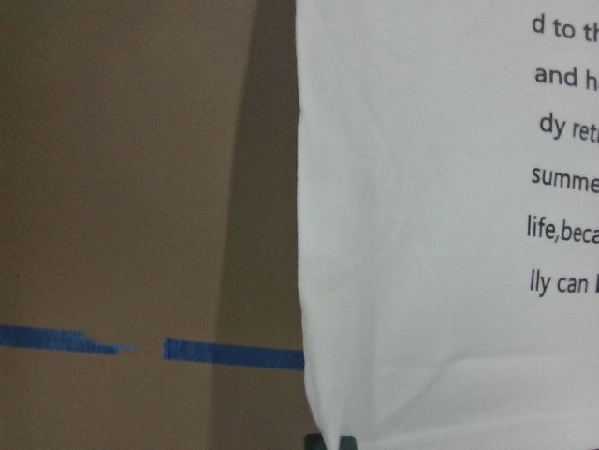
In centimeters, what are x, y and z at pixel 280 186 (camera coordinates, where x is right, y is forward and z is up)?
(-0.9, 19.7, 1.9)

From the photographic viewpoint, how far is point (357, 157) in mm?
181

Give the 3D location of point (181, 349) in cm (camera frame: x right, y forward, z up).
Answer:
(-5.4, 19.7, -5.5)

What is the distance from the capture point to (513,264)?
0.642 feet

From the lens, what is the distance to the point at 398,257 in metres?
0.185

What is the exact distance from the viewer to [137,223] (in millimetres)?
194

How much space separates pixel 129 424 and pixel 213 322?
5.9cm

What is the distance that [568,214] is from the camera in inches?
7.91

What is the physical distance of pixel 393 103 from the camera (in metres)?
0.186

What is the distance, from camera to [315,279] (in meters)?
0.173

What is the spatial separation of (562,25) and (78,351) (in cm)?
26.3

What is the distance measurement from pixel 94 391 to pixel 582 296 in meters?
0.228

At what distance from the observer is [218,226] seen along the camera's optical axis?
0.196 meters

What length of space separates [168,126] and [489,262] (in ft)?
0.507

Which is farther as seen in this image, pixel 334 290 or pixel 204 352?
pixel 204 352

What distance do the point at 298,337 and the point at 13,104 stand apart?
161 millimetres

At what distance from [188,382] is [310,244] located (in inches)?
3.43

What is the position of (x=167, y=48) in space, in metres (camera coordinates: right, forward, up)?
(-0.058, 0.189, 0.078)

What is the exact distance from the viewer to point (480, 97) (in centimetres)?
19.4
